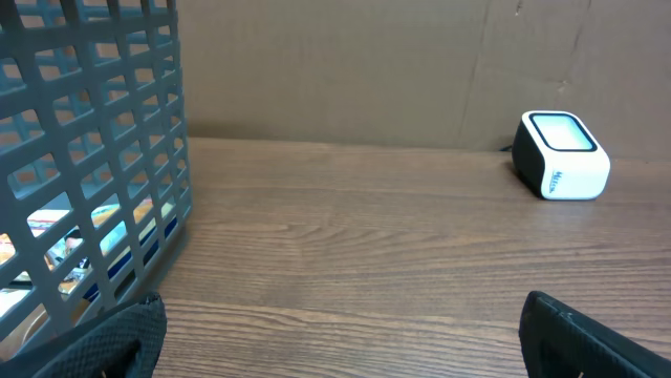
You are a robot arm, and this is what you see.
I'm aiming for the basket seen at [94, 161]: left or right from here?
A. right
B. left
B

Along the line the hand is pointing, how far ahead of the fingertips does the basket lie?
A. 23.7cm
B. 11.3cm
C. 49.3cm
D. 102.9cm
B

